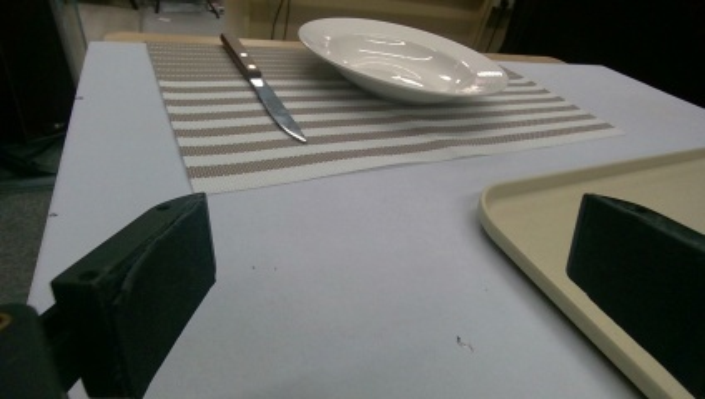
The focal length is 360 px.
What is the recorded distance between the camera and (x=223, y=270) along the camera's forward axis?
16.0 cm

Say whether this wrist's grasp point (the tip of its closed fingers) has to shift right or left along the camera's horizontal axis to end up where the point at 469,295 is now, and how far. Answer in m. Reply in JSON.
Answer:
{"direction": "right", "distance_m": 0.047}

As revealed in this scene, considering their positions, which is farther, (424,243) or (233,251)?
(424,243)

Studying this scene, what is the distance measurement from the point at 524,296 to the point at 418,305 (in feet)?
0.190

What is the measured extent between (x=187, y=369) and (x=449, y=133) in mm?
262

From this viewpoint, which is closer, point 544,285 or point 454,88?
point 544,285

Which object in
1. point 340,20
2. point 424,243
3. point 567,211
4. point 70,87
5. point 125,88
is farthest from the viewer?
point 70,87

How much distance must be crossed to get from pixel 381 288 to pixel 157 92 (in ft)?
0.752

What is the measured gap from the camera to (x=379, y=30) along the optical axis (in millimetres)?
430

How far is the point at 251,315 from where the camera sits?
0.477ft

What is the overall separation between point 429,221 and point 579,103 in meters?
0.375

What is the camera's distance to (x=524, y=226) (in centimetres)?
22.1

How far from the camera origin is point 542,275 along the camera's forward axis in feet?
0.568

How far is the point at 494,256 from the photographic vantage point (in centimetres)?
19.7

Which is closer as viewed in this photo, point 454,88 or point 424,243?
point 424,243

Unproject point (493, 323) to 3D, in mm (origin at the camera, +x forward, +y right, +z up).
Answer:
(163, 64, -56)

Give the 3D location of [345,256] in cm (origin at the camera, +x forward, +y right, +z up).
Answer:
(17.9, -0.4, -2.8)

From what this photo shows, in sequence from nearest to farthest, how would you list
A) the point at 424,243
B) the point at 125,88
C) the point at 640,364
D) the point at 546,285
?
the point at 640,364
the point at 546,285
the point at 424,243
the point at 125,88

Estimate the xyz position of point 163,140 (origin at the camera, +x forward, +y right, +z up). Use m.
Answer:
(0.226, -0.119, 0.037)

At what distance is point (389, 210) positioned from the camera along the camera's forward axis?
21.3 centimetres

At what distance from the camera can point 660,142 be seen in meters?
0.407

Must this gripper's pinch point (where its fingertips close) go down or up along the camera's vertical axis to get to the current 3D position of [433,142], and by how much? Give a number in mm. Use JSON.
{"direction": "up", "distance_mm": 49}

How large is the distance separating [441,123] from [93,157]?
26.3 cm

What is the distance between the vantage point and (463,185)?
251 millimetres

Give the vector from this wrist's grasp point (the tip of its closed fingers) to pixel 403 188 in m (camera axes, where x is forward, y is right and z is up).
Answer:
(0.121, 0.023, 0.009)

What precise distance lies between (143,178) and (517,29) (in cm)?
171.7

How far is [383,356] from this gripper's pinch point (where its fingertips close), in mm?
67
